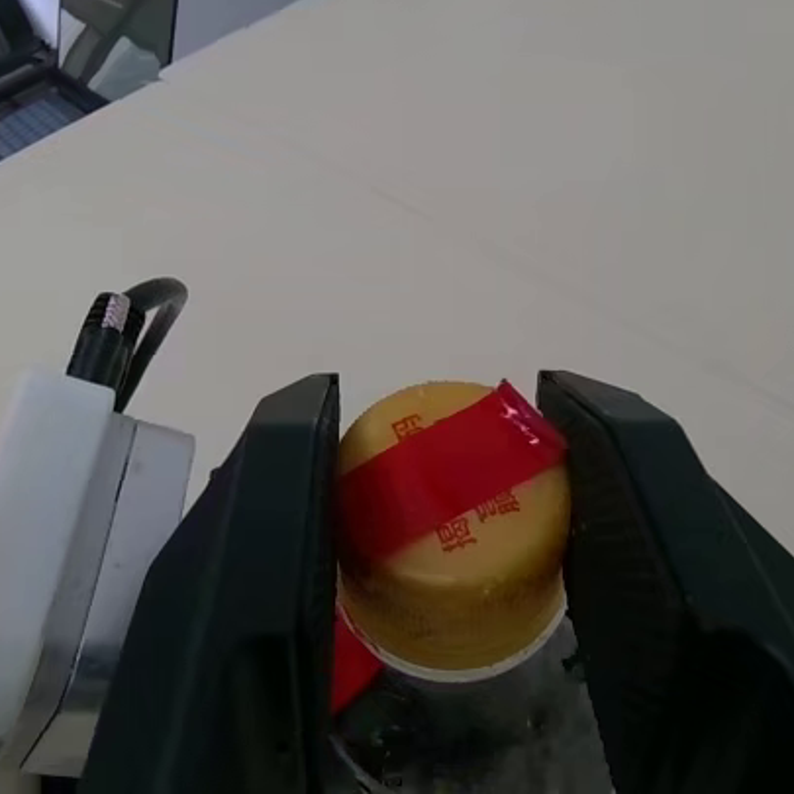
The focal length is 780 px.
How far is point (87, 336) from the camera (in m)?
0.14
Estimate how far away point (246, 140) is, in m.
0.59
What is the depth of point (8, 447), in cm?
10.3
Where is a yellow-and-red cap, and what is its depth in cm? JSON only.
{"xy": [449, 510], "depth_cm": 8.1}
